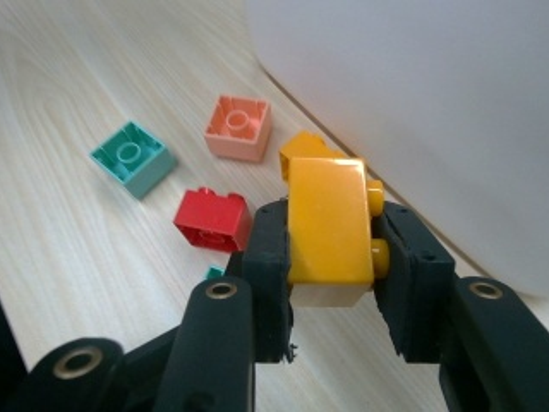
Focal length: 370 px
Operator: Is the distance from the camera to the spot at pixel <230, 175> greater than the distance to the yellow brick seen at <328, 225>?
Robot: yes
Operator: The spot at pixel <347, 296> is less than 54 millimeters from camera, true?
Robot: no
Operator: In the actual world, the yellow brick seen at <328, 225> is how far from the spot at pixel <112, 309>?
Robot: Straight line: 151 millimeters.
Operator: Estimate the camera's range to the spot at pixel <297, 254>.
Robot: The spot at pixel <297, 254> sits about 89 millimeters away.
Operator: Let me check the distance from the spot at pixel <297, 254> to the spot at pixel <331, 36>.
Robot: Just about 110 millimeters.
